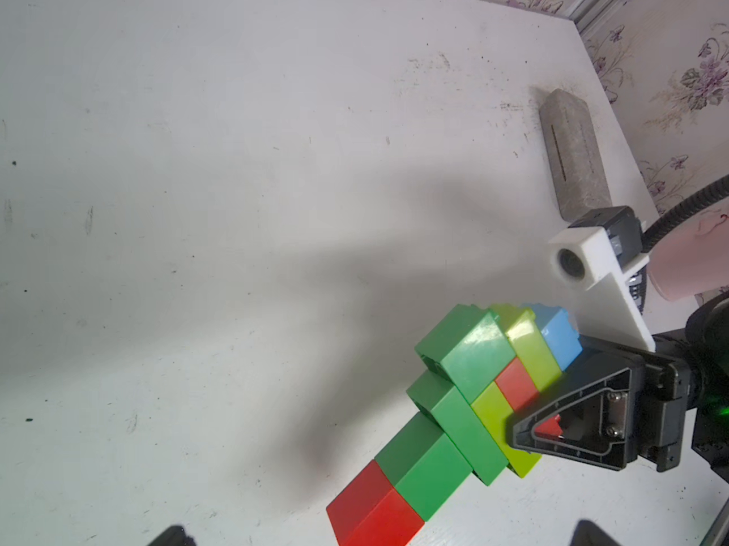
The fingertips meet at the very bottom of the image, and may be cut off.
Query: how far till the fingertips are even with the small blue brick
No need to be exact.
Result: 0.15 m.
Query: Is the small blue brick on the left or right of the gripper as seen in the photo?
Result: Right.
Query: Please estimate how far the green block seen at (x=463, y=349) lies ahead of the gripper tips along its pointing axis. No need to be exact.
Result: 0.12 m.
